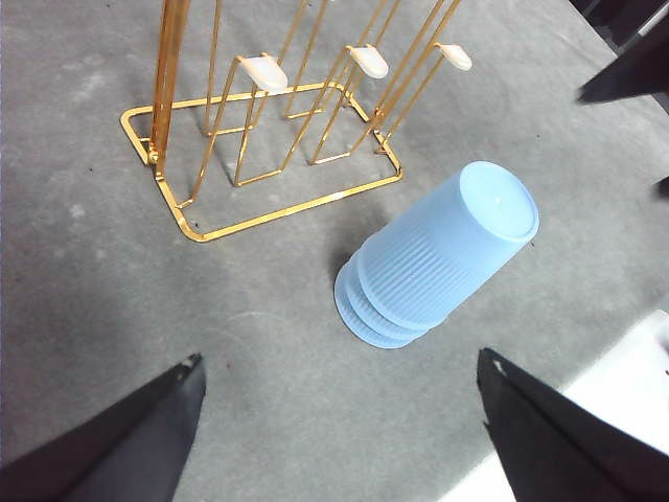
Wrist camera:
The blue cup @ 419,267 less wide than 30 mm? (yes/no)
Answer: no
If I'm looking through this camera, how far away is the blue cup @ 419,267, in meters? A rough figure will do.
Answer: Around 0.30 m.
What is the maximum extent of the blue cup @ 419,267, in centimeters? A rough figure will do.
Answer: It's 16 cm long.
